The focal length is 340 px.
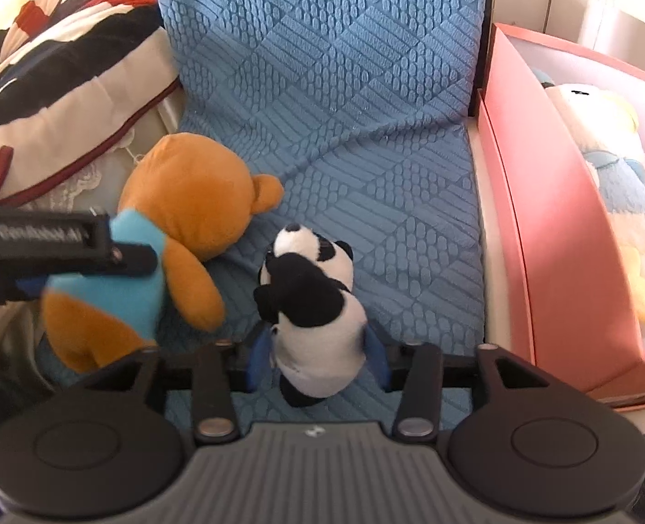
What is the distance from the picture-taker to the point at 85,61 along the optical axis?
25.2 centimetres

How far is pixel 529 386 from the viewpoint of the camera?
0.072m

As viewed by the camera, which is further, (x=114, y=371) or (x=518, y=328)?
(x=518, y=328)

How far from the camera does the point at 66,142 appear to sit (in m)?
0.268

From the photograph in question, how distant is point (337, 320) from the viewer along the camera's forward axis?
12.3 cm

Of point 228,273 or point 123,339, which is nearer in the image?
point 123,339

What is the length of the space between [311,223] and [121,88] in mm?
269

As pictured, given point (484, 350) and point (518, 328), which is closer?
point (484, 350)

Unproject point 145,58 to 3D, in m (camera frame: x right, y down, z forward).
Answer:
(-0.206, -0.238, 0.306)

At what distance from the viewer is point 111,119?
0.972 ft

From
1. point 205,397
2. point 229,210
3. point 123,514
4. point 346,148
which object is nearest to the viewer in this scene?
point 123,514

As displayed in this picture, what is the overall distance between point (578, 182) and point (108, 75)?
420 millimetres

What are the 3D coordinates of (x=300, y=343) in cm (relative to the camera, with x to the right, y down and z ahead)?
(-0.8, 3.0, 12.4)

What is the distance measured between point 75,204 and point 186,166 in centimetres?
19.8

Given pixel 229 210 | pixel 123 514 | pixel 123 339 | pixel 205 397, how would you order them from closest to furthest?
pixel 123 514
pixel 205 397
pixel 123 339
pixel 229 210

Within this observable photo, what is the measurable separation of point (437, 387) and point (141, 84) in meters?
0.411

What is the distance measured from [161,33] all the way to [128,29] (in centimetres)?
4.4

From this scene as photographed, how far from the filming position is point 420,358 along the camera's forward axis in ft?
0.294

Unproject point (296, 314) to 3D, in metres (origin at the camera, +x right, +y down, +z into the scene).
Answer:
(-0.009, 0.019, 0.120)

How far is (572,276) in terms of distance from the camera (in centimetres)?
13.3

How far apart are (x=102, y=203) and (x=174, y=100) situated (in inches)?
6.13

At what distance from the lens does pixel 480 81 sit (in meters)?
0.291

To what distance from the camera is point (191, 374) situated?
8.5 centimetres
